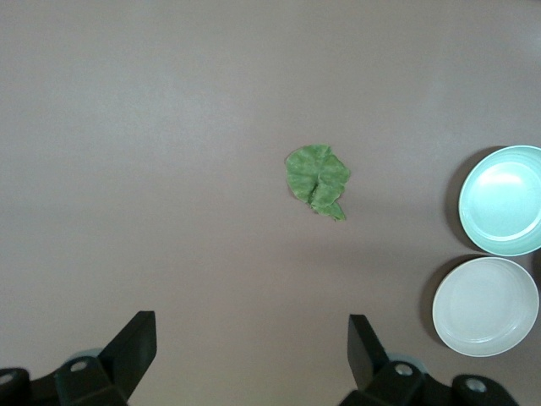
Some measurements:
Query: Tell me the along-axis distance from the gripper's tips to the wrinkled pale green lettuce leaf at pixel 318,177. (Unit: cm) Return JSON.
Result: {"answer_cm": 42.1}
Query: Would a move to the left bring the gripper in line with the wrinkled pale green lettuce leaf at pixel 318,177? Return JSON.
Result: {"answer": false}
